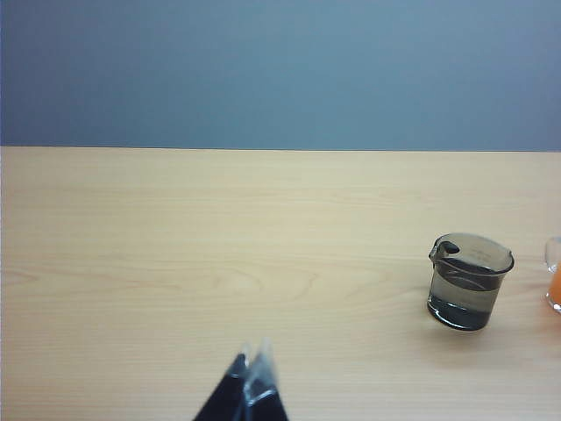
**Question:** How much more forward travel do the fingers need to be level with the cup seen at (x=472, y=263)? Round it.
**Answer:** Along the tool axis, the cup seen at (x=472, y=263) sits beyond the tool tip by 20 cm.

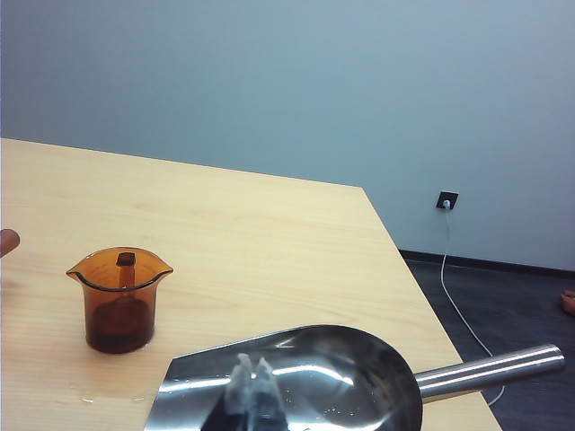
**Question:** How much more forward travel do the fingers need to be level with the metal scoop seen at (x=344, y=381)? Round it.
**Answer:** Along the tool axis, the metal scoop seen at (x=344, y=381) sits beyond the tool tip by 12 cm.

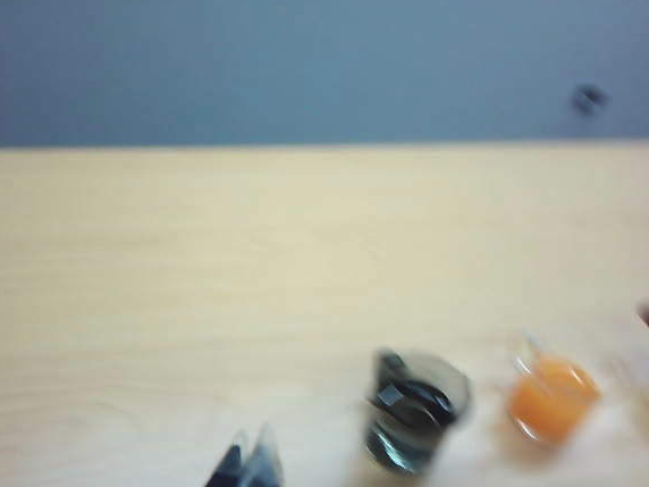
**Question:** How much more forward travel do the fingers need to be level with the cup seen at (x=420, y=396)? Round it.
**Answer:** Along the tool axis, the cup seen at (x=420, y=396) sits beyond the tool tip by 17 cm.

